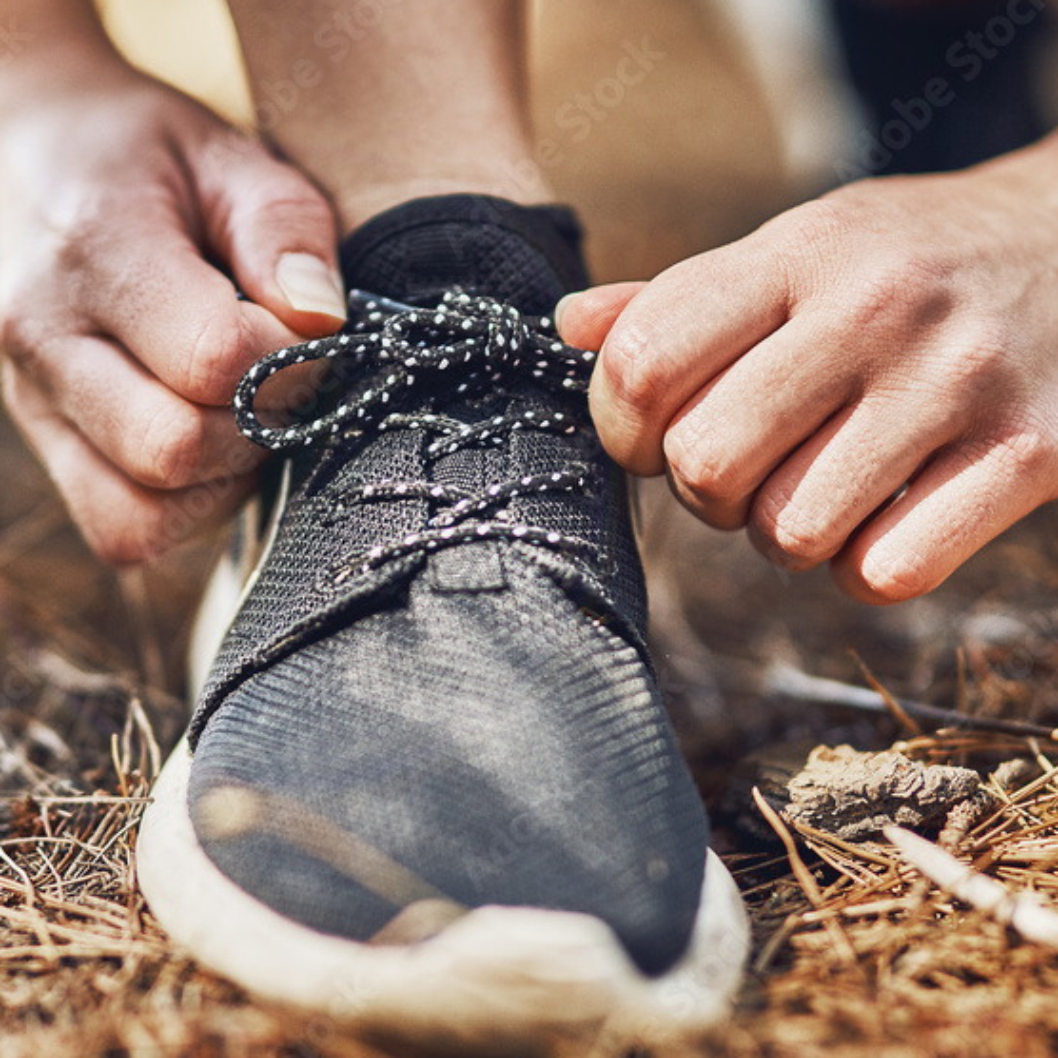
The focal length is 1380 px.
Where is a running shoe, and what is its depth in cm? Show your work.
Location: (442, 684)
Edges: (419, 204), (457, 1049)
Size in the image = sqrt((457 - 419)^2 + (1049 - 204)^2) = 846 px
Actual size ≈ 15.9 cm
Depth = focal length * actual size / size in the image = 1380 * 15.9 / 846 = 25.9 cm
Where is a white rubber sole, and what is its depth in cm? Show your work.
Location: (440, 969)
Edges: (143, 821), (708, 1026)
Size in the image = sqrt((708 - 143)^2 + (1026 - 821)^2) = 601 px
Actual size ≈ 9.4 cm
Depth = focal length * actual size / size in the image = 1380 * 9.4 / 601 = 21.6 cm
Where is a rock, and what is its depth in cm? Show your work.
Location: (881, 794)
Edges: (783, 790), (990, 798)
Size in the image = sqrt((990 - 783)^2 + (798 - 790)^2) = 207 px
Actual size ≈ 4.1 cm
Depth = focal length * actual size / size in the image = 1380 * 4.1 / 207 = 27.3 cm
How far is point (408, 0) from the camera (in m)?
0.337
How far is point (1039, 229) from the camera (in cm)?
31.0
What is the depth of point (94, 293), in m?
0.313
